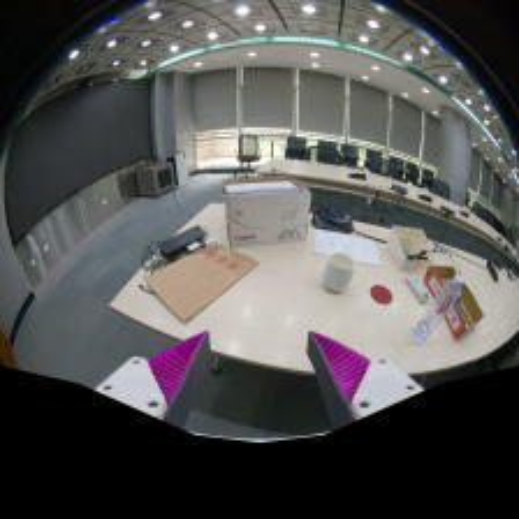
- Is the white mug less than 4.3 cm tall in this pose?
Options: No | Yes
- No
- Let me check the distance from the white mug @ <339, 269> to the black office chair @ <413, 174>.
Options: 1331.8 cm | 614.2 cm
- 614.2 cm
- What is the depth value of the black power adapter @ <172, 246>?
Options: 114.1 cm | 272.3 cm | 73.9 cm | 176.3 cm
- 73.9 cm
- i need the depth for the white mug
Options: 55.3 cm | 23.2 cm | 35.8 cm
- 55.3 cm
